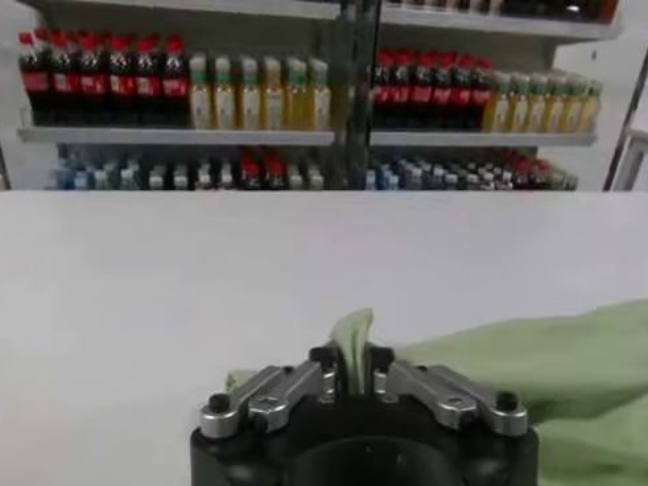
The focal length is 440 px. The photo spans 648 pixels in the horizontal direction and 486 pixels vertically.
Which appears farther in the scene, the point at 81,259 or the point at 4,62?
the point at 4,62

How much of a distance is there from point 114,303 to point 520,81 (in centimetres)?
150.3

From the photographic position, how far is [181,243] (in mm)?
421

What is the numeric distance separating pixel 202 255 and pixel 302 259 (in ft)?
0.304

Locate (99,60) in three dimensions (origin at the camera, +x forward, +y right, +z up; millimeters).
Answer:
(1178, -609, 495)

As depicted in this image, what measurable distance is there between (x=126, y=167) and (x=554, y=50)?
1694mm

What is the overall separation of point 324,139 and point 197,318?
1113mm

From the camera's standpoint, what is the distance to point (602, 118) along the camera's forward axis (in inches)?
61.06

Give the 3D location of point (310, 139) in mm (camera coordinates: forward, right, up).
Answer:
(1341, -41, 317)

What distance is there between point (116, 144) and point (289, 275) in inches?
52.42

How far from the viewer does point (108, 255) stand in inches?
15.32

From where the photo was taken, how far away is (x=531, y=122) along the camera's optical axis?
150.6 centimetres

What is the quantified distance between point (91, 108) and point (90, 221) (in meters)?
0.940

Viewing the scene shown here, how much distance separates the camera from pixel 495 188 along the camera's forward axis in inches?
61.70

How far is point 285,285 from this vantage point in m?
0.362

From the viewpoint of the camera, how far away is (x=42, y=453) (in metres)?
0.204

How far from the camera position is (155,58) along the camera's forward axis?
1.213m

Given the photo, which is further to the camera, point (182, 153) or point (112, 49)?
point (182, 153)

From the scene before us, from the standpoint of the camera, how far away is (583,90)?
1501mm

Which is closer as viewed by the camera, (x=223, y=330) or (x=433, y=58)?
(x=223, y=330)

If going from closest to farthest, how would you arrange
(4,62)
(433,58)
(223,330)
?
(223,330) < (4,62) < (433,58)

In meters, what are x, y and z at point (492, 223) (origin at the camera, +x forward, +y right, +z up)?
(0.526, 0.204, 0.023)

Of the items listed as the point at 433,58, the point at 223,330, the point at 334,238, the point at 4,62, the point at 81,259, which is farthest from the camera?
the point at 433,58
